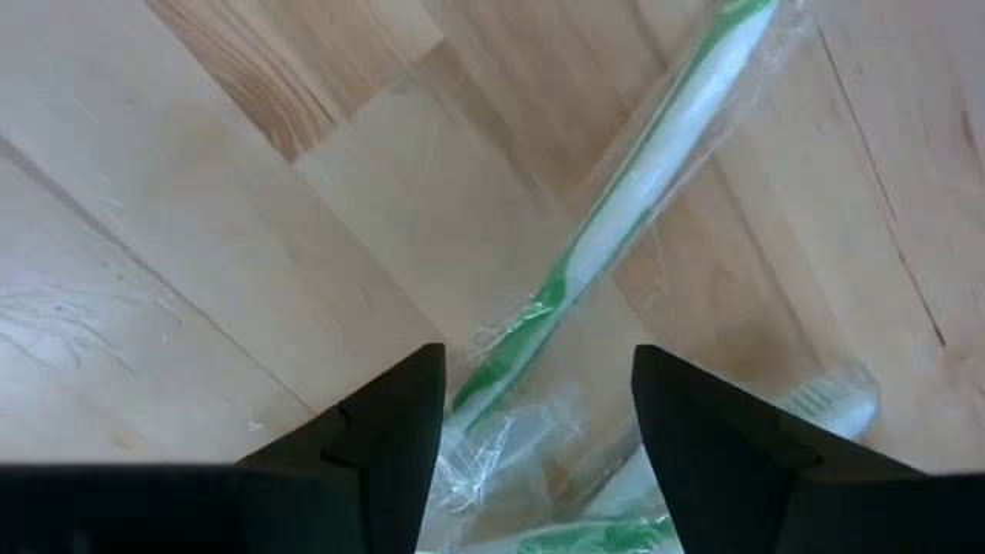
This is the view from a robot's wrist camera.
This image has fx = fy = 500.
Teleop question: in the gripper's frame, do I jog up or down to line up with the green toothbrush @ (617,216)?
up

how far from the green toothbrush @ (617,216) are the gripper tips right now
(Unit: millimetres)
40 millimetres

